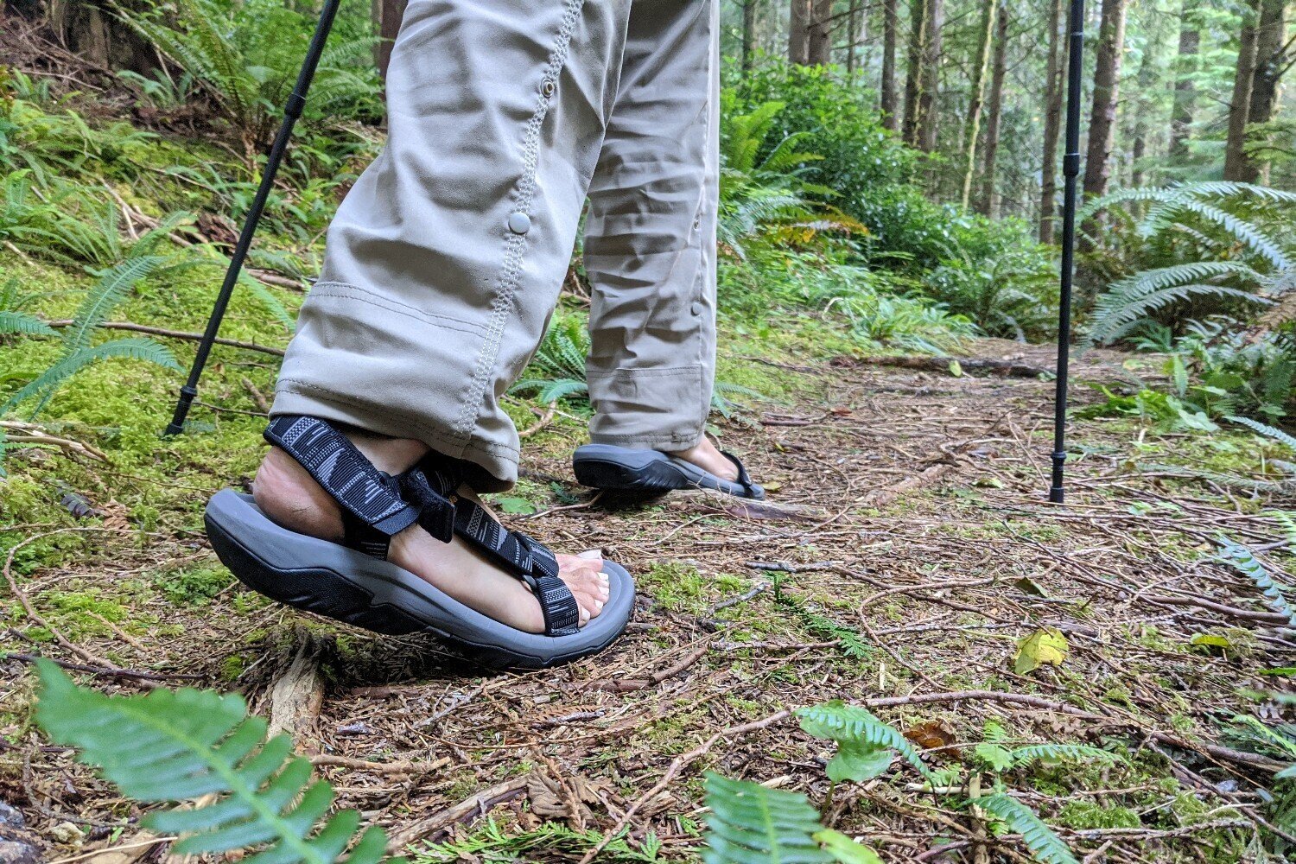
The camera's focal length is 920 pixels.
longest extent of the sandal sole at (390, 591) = 26 cm
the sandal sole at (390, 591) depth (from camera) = 58 cm
